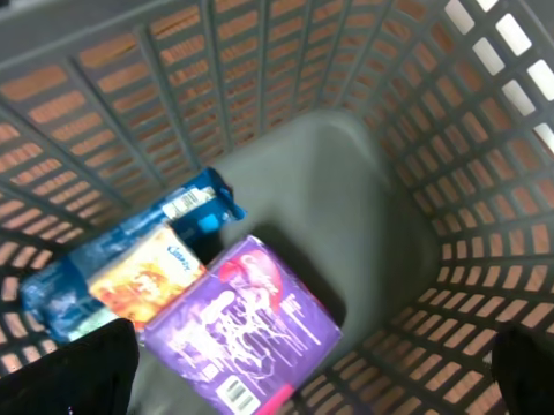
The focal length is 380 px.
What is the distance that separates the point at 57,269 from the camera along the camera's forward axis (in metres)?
0.32

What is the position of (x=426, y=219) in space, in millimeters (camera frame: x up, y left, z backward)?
(-13, -166, -401)

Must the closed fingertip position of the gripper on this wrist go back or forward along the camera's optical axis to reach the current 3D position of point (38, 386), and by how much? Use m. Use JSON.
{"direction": "back", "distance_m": 0.026}

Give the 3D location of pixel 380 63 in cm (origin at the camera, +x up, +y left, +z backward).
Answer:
(12.8, -9.3, -32.7)

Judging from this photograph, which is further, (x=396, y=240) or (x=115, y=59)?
(x=396, y=240)

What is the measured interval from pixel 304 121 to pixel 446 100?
16.4 centimetres

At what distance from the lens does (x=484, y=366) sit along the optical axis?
0.23 meters

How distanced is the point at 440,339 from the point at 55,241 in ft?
1.08

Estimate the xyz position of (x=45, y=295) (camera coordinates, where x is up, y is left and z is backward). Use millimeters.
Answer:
(-69, 181, -311)

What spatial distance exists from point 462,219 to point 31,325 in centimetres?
38.7

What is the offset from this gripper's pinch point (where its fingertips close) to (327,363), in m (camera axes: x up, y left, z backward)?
(-0.118, -0.041, -0.266)

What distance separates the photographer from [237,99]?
0.29 meters

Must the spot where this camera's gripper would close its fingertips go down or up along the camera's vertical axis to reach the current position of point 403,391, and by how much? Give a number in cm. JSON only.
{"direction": "down", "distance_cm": 9.6}

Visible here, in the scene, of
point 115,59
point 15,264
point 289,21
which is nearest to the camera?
point 115,59

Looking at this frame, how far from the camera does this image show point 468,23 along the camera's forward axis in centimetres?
23.6

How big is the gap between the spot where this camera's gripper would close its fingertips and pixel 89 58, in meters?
0.16

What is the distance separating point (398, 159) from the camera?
390mm

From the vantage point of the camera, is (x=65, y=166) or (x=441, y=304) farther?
(x=441, y=304)

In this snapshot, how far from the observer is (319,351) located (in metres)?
0.32

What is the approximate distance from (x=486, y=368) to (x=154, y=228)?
0.864 ft

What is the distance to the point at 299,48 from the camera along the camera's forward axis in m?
0.28

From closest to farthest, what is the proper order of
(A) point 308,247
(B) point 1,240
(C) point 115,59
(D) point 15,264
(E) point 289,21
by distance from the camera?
(C) point 115,59 < (E) point 289,21 < (B) point 1,240 < (D) point 15,264 < (A) point 308,247

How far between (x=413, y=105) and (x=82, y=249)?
311mm

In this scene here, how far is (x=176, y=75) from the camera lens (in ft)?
0.74

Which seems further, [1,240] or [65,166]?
[1,240]

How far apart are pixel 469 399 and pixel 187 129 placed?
264 millimetres

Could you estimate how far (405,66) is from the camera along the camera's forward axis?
30.7 cm
